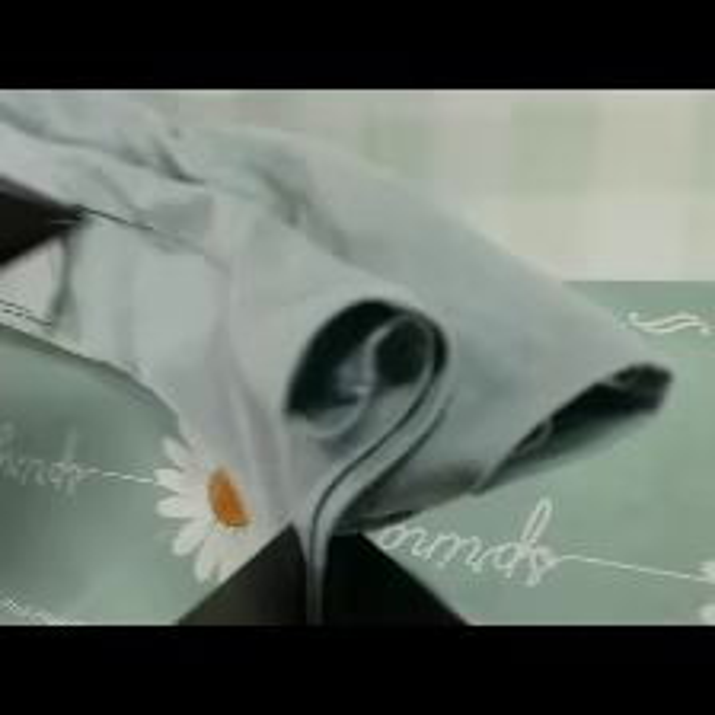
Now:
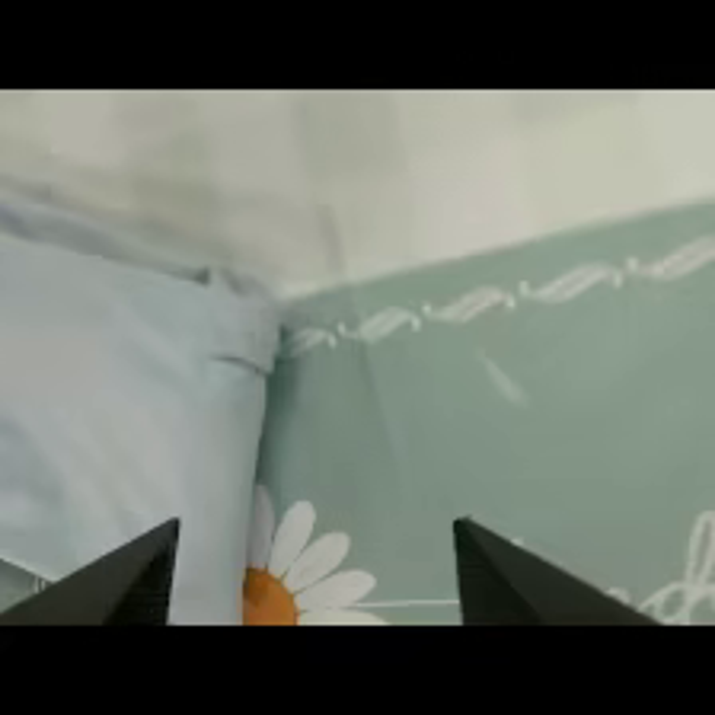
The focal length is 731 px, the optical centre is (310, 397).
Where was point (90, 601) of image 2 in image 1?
on the gripper
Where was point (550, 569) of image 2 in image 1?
on the gripper
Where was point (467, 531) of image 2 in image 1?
on the gripper
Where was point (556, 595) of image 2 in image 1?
on the gripper
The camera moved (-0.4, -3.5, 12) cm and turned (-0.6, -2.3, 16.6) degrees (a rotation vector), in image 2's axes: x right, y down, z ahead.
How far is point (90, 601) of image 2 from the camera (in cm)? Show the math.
Same point in image 1: it moves with the camera, so can't triangulate
Estimated depth ≈ 14.1 cm
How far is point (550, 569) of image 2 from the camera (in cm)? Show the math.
Same point in image 1: it moves with the camera, so can't triangulate
Estimated depth ≈ 15.9 cm
